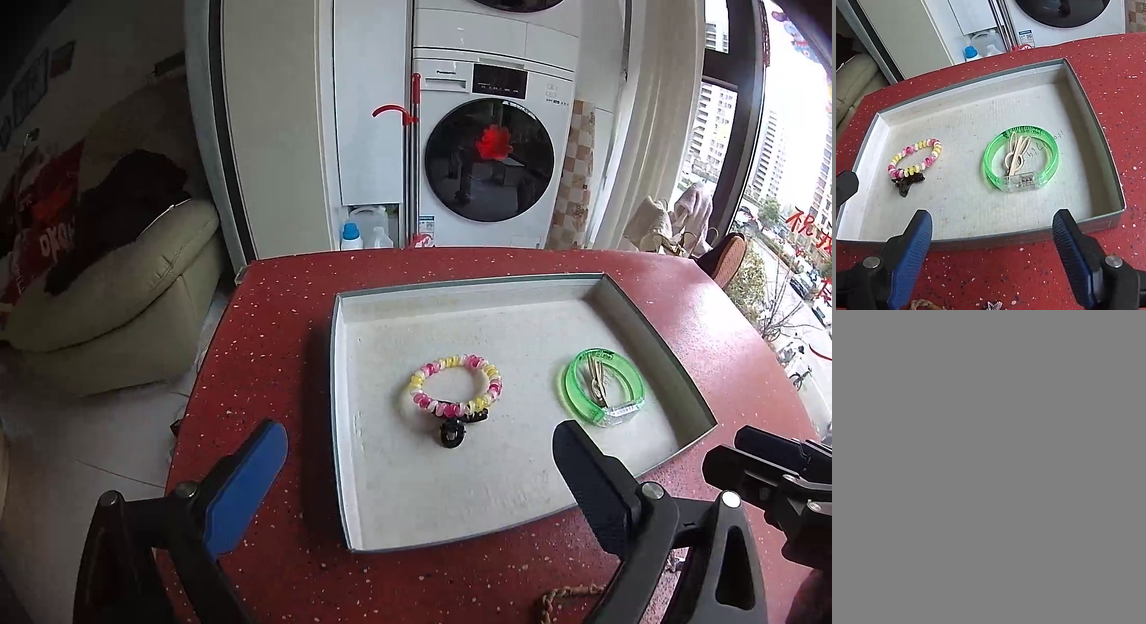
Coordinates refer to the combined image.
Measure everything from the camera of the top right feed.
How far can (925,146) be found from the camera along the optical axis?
30.1 centimetres

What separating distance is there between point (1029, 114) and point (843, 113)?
2.629 ft

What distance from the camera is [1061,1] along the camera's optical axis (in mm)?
935

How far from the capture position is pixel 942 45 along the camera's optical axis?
0.91 m

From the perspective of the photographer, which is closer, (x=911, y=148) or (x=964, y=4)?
(x=911, y=148)

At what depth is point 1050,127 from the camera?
259 millimetres

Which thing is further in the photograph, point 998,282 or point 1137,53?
point 1137,53

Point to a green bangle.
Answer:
[1020, 162]

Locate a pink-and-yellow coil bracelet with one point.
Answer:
(916, 157)

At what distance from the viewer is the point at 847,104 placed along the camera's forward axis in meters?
0.79

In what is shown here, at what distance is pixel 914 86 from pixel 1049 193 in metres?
0.34

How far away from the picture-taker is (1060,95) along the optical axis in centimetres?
28.5

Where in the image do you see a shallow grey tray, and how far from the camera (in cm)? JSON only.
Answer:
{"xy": [1111, 201], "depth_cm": 18.0}

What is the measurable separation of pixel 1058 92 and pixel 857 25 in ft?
3.20

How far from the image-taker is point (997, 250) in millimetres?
200

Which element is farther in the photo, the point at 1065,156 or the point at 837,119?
the point at 837,119

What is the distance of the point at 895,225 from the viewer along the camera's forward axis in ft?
0.80

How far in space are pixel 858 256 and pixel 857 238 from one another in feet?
0.07

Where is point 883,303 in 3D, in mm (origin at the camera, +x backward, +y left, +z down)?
(-59, 34, 47)

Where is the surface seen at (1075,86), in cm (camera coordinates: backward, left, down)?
(-25.5, -9.7, -7.8)
